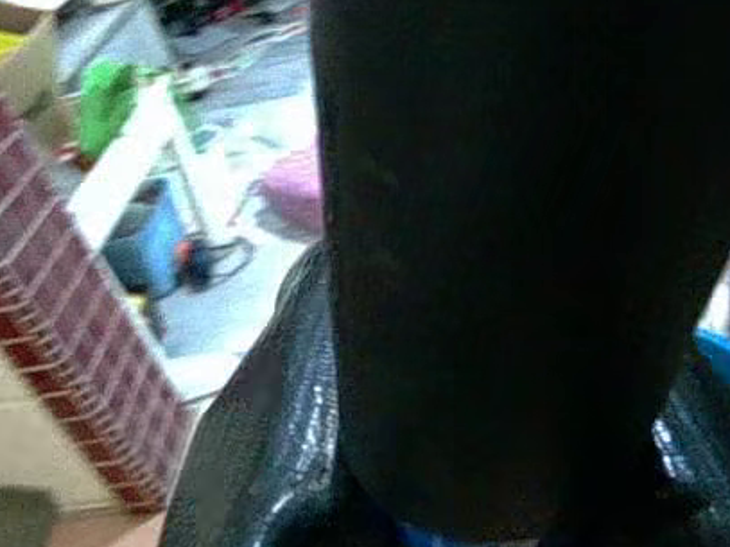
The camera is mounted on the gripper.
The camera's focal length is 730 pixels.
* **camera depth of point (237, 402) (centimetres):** 7
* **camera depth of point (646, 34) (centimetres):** 5
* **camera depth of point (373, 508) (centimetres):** 6
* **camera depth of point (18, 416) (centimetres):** 102
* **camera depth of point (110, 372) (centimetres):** 103
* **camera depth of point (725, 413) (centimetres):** 6
